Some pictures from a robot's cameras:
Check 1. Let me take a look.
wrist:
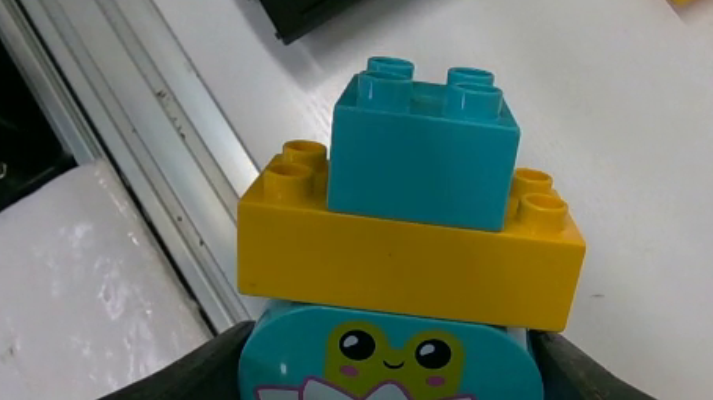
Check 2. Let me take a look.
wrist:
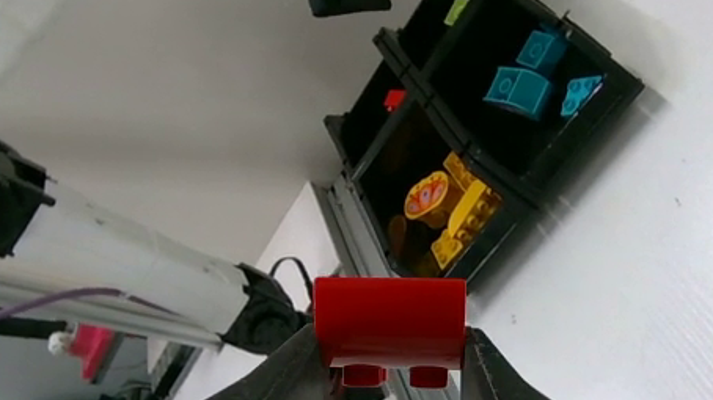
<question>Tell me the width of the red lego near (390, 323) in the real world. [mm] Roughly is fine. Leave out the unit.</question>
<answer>20</answer>
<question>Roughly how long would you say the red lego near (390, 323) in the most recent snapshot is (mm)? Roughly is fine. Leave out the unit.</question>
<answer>31</answer>
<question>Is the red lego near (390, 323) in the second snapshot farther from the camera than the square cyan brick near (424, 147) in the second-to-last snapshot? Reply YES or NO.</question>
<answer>YES</answer>
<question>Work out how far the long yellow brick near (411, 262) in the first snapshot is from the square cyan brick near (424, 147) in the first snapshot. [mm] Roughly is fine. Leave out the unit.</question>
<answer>21</answer>
